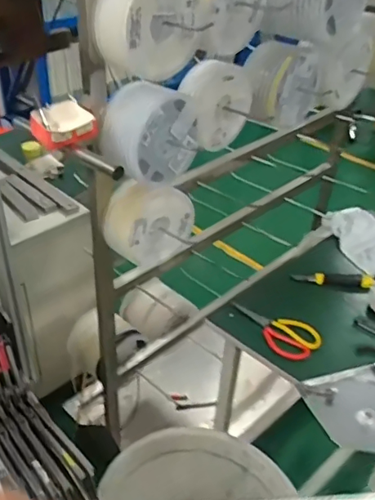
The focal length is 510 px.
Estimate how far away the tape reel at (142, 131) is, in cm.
95.5
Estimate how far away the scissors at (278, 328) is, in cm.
108.5
